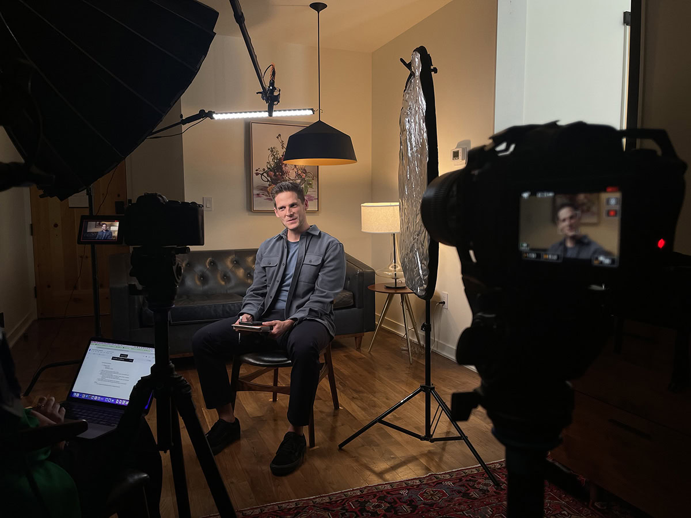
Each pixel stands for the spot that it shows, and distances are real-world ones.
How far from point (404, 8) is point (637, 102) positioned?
247cm

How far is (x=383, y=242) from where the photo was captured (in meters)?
4.53

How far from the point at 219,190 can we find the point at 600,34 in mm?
3003

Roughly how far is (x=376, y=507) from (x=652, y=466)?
86 centimetres

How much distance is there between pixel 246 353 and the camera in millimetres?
2256

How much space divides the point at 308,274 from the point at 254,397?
86 cm

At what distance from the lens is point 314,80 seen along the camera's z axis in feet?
14.6

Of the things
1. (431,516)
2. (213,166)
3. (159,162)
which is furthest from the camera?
(159,162)

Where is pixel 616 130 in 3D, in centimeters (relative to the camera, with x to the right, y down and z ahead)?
(29, -14, 52)

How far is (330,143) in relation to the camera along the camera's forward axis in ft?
10.2

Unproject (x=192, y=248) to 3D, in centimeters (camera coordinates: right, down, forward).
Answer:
(-130, -9, 414)

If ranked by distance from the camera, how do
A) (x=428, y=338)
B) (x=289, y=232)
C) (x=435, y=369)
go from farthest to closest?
(x=435, y=369)
(x=289, y=232)
(x=428, y=338)

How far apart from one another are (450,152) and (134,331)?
250 cm

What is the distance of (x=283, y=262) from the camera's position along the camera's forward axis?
2465 mm

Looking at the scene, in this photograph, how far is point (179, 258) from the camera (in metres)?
3.80

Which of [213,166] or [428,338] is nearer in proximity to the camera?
[428,338]

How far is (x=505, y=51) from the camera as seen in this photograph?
2.94 meters

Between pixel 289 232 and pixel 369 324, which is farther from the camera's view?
pixel 369 324

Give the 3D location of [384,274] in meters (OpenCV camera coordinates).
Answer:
(0.32, 0.13, 4.01)

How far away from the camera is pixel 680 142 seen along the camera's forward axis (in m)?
1.46

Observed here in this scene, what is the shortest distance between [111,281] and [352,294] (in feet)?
5.52

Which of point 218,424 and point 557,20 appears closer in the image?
point 218,424

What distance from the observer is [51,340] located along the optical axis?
4109 mm
